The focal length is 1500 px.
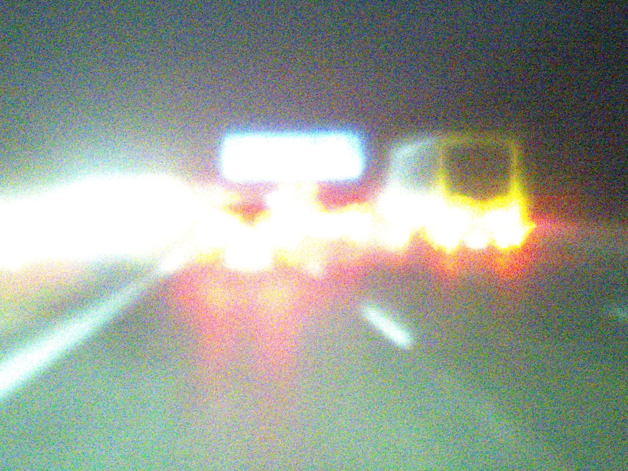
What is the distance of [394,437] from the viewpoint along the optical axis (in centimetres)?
1000

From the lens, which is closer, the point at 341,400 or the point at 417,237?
the point at 341,400

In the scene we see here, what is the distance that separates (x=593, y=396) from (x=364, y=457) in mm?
3841

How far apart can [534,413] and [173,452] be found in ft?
10.3

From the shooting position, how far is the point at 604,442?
9.84 metres

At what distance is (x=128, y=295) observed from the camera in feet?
84.0

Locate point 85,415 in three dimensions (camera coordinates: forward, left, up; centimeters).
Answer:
(1071, 164, -128)

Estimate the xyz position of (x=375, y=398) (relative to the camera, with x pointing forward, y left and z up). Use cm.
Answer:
(1217, -50, -131)

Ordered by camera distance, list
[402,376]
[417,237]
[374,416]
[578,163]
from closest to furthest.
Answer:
1. [374,416]
2. [402,376]
3. [578,163]
4. [417,237]

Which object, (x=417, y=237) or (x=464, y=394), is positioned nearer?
(x=464, y=394)

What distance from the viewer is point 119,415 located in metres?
10.7

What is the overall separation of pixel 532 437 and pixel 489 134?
38.2m

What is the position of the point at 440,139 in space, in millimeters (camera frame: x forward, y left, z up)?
(47744, -4023, 3024)

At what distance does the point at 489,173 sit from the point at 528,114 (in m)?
2.25

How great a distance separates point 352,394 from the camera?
473 inches

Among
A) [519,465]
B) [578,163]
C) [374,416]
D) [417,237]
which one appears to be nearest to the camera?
[519,465]

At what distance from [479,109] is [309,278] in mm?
20215

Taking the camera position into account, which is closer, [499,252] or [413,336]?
[413,336]

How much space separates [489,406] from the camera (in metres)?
11.5

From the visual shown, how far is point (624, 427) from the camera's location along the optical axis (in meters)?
10.5

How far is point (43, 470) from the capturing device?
8314mm

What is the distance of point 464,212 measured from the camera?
157 feet

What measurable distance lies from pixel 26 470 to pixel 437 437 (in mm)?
2814
